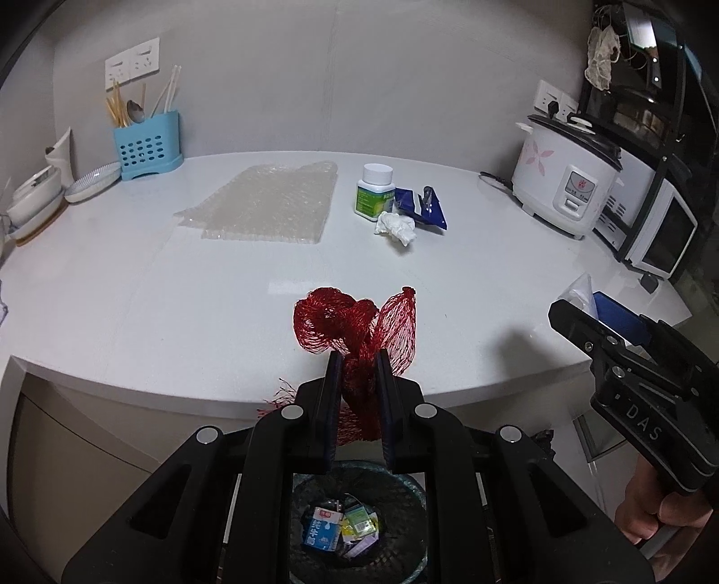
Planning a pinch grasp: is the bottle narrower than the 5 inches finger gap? yes
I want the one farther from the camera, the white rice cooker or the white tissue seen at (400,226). Probably the white rice cooker.
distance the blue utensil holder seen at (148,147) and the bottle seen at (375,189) Best guess: 19.8 inches.
